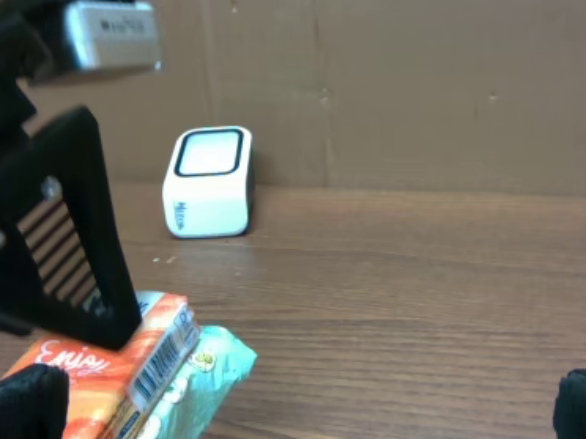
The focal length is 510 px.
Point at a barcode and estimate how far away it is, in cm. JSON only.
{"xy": [180, 339], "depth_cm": 21.0}
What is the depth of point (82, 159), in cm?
15.3
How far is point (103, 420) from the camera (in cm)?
17.0
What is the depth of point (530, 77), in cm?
54.2
